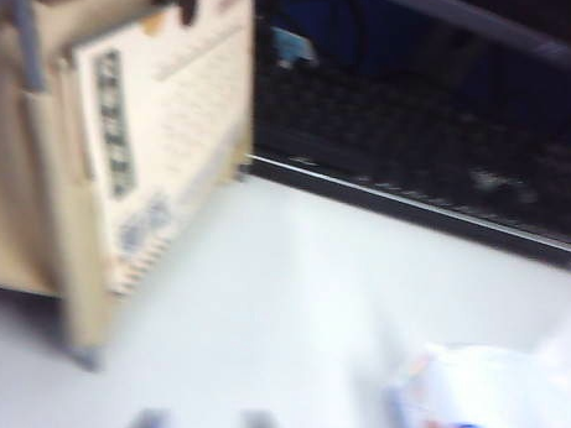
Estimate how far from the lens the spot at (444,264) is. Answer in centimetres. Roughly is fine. 42
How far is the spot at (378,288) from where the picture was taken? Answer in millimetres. 368
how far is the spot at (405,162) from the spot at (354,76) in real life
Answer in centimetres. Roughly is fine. 10
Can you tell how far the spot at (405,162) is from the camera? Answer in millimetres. 430
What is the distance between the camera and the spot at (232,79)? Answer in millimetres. 305
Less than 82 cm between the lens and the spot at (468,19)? yes
